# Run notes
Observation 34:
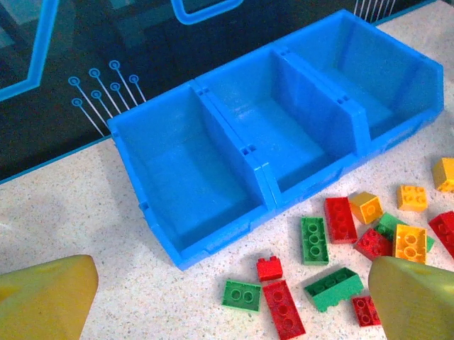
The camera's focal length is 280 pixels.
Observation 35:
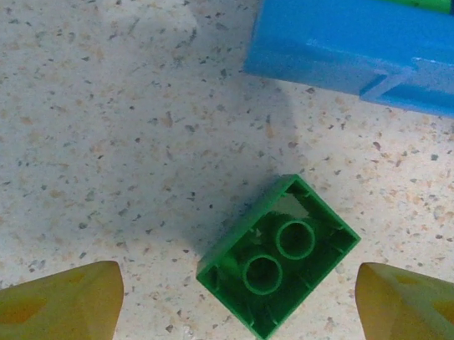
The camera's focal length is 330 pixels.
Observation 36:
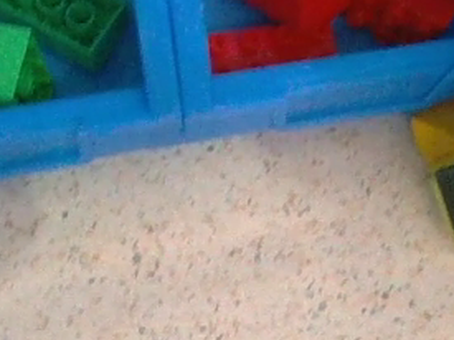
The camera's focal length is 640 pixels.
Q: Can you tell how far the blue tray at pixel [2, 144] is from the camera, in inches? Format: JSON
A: {"answer_in": 9.7}
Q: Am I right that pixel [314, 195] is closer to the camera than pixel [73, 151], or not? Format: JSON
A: {"answer": false}
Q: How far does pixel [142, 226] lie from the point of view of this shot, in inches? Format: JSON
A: {"answer_in": 11.5}
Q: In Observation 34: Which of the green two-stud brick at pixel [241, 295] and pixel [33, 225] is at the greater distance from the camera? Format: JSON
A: {"answer": "pixel [33, 225]"}
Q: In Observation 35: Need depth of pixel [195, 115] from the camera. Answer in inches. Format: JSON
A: {"answer_in": 5.1}
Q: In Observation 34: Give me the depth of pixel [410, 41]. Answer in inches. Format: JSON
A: {"answer_in": 23.2}
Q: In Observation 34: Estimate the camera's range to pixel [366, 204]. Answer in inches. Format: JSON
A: {"answer_in": 15.3}
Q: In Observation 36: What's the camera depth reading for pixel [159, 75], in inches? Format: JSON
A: {"answer_in": 9.4}
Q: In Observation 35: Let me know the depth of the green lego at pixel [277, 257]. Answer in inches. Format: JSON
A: {"answer_in": 4.7}
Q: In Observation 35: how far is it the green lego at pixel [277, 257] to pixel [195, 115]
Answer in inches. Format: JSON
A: {"answer_in": 2.5}
